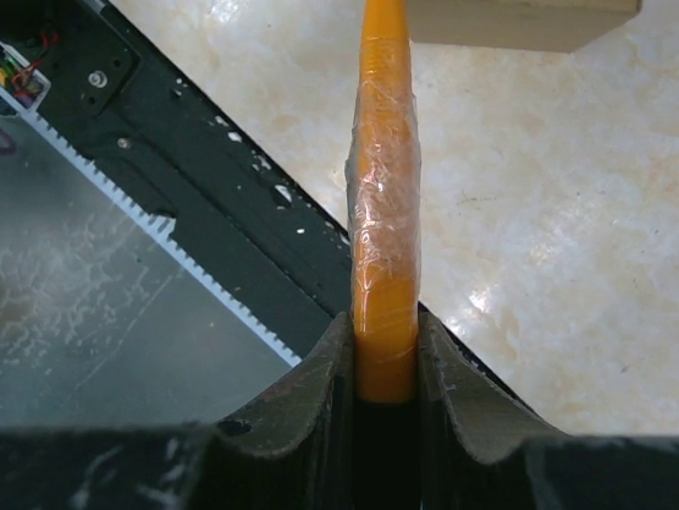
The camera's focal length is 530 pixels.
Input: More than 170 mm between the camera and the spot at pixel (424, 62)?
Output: Yes
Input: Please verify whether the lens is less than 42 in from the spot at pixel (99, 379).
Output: Yes
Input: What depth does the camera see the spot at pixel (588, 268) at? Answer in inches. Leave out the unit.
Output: 16.2
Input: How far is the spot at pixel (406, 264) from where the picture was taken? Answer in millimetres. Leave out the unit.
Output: 122
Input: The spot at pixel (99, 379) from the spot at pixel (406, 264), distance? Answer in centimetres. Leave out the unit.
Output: 52.4
